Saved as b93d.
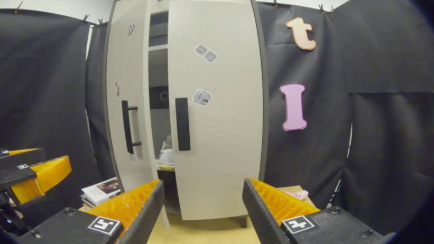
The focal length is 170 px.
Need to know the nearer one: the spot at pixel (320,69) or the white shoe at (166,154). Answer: the white shoe at (166,154)
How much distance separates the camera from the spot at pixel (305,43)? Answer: 92.6 cm
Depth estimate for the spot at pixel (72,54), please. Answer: 83.6 cm
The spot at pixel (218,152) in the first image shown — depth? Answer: 46.3 cm
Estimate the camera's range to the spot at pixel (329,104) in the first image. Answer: 96.3 cm
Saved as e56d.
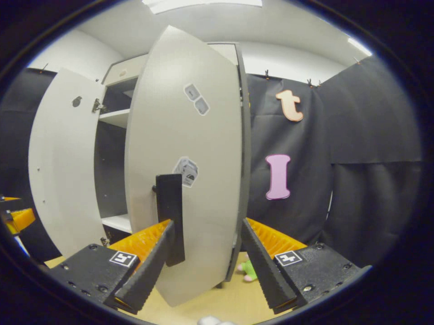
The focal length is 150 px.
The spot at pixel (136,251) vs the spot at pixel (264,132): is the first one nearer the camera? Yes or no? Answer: yes
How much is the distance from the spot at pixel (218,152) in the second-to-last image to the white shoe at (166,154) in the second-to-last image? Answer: 18.2 cm
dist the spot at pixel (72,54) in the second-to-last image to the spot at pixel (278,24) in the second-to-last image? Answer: 154.3 cm
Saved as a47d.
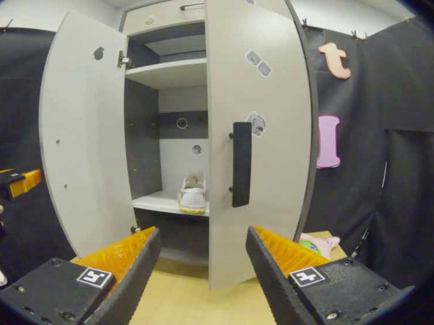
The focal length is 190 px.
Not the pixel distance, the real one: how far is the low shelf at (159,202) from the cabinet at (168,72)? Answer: 44.6 cm
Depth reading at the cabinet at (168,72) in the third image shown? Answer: 47.6 cm
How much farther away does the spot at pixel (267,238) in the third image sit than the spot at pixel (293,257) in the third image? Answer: 3.2 cm
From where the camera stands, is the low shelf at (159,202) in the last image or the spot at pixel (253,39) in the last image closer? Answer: the spot at pixel (253,39) in the last image
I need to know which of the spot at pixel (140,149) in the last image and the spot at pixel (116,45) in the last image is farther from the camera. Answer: the spot at pixel (140,149) in the last image
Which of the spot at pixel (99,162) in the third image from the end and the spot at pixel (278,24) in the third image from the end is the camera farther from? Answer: the spot at pixel (99,162) in the third image from the end
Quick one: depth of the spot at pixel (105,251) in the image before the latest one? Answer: 5.6 cm
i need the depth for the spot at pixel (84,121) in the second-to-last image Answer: 30.8 cm
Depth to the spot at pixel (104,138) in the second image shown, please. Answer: 43.2 cm
